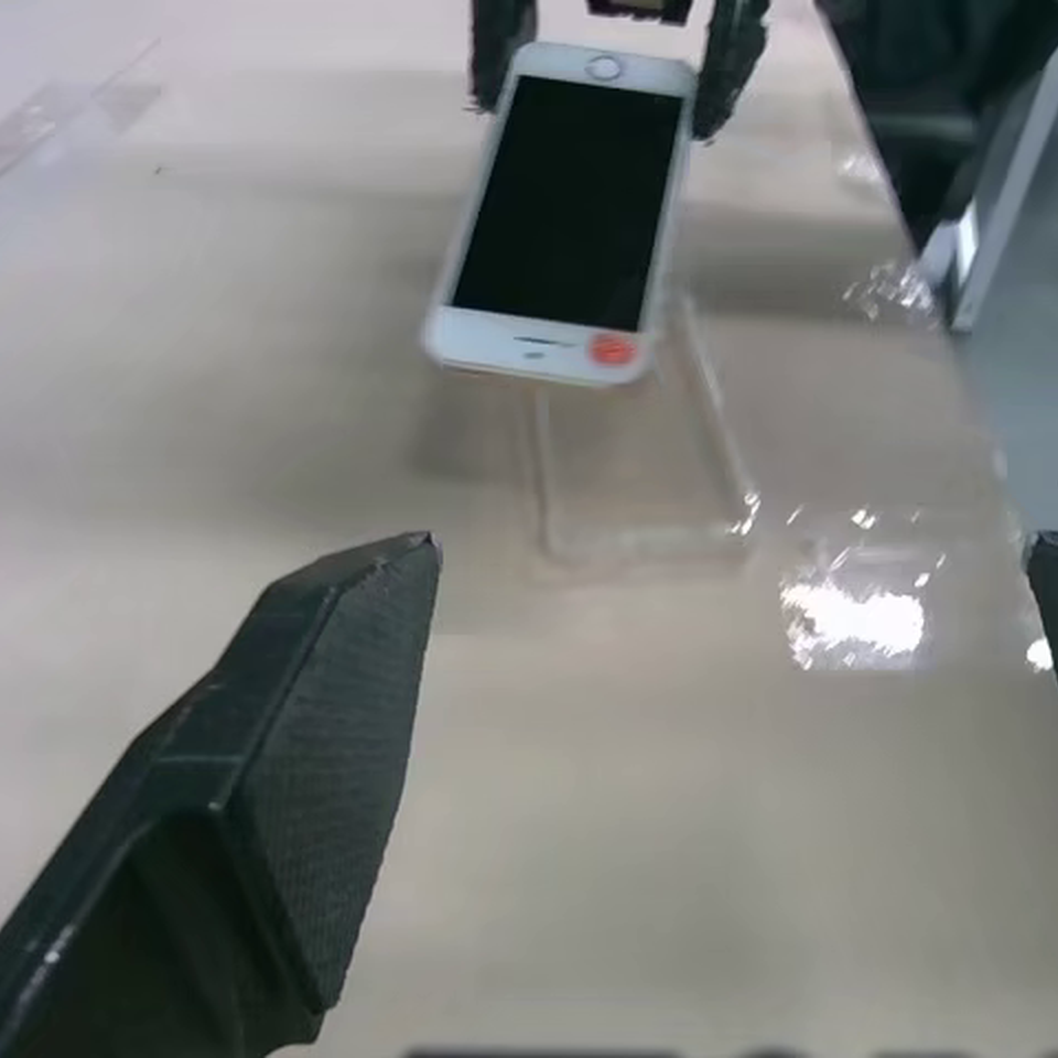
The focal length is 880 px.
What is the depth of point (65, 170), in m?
0.342
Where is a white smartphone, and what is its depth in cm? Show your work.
Pixel: (549, 287)
Edge pixels: (472, 197), (671, 233)
Apparent size = √((671 - 472)² + (233 - 197)²) = 202 px
Actual size ≈ 5.2 cm
Depth = focal length · actual size / apparent size = 880 · 5.2 / 202 = 22.7 cm
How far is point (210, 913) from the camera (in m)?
0.061
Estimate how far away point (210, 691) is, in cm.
6.5
